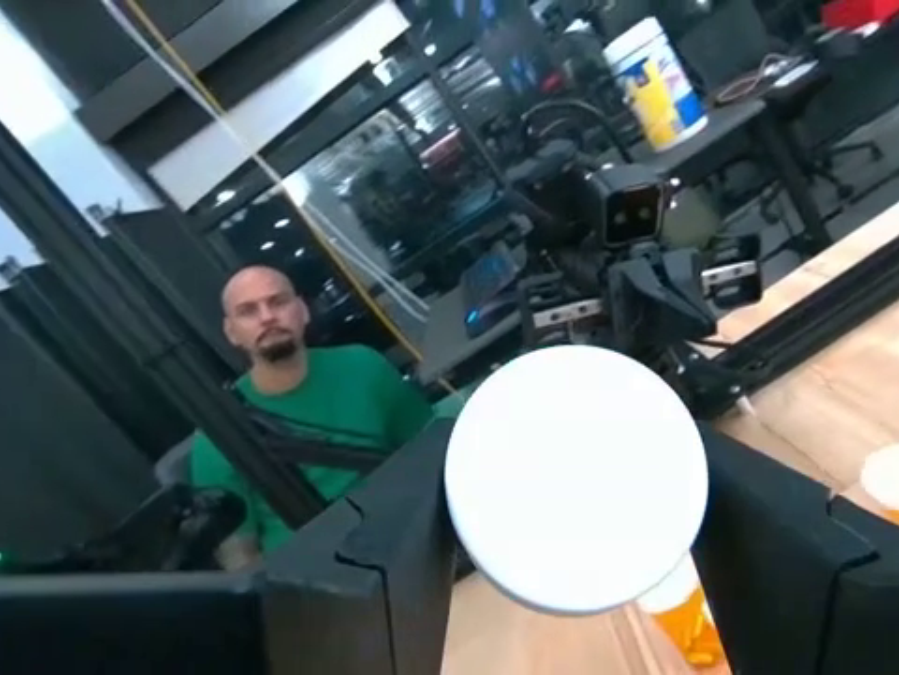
the round white cap @ (574, 475) width estimate ... 3.5cm
camera-nearest of the green shirt and the round white cap @ (574, 475) ... The round white cap
Euclidean distance the green shirt @ (353, 396) to the round white cap @ (574, 475) ... 137.8cm
